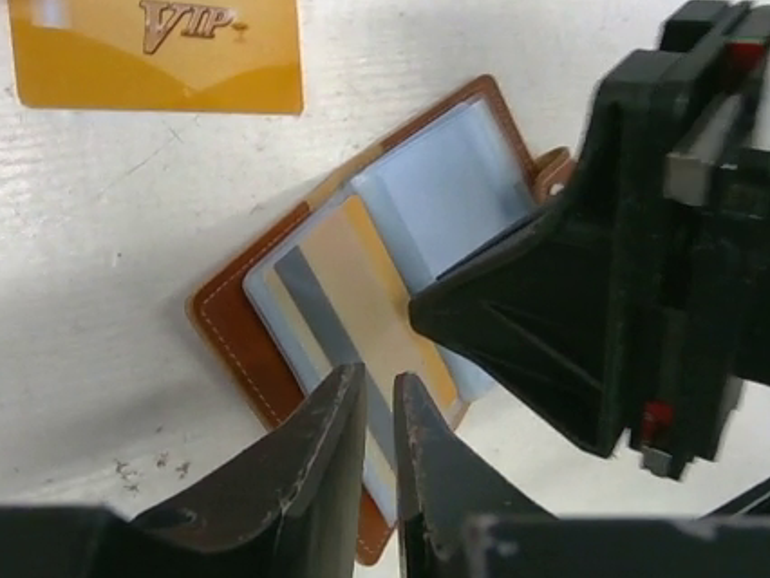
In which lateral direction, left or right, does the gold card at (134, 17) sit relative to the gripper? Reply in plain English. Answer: The gold card at (134, 17) lies to the gripper's left.
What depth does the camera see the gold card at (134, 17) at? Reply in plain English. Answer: The gold card at (134, 17) sits 20.7 centimeters from the camera.
